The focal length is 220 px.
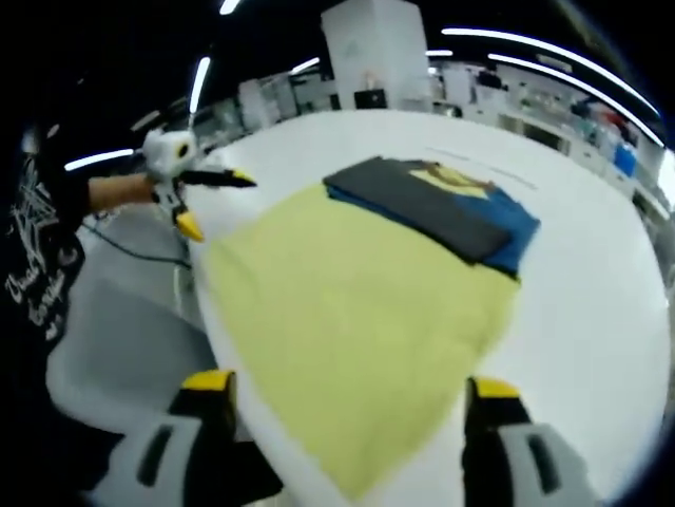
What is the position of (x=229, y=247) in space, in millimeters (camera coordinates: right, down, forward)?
(-176, -38, 302)

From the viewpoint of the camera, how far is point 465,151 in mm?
438

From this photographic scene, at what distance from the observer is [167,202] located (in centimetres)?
22.5

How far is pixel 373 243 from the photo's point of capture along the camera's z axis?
25.0 cm

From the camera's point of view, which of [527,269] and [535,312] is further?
[527,269]

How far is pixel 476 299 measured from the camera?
176 millimetres

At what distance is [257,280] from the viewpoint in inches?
9.54

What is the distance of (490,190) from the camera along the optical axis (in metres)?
0.292

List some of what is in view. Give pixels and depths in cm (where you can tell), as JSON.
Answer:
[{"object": "white pillar", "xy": [368, 53]}, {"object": "template", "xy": [348, 296], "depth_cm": 20.6}, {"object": "garment", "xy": [443, 207], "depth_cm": 27.2}]

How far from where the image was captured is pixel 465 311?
17.1 centimetres

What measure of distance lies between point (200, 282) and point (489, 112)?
2524 mm

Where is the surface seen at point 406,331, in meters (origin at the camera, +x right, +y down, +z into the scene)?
(0.050, 0.047, 0.172)

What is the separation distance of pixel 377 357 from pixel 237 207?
15.51 inches

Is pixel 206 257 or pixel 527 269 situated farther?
pixel 206 257

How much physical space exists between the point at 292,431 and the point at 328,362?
63 mm

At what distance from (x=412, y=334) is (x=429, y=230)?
132 millimetres

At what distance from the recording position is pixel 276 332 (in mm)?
192

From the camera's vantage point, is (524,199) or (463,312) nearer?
(463,312)
